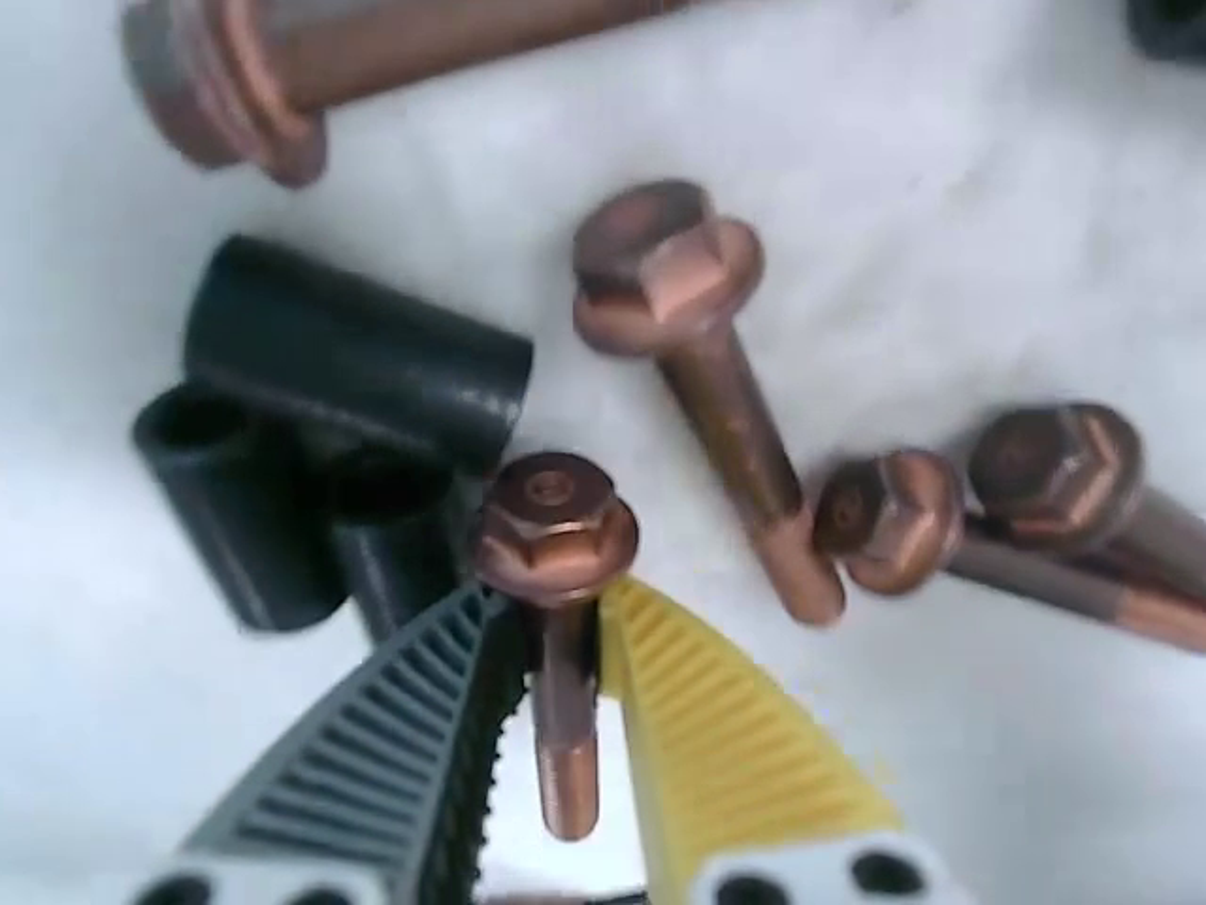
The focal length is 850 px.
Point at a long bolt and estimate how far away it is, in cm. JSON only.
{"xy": [1058, 470], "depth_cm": 10.6}
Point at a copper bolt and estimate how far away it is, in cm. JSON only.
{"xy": [668, 268], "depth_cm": 8.9}
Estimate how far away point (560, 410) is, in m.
0.116
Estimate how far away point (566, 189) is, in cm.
9.5
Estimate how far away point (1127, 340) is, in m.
0.104
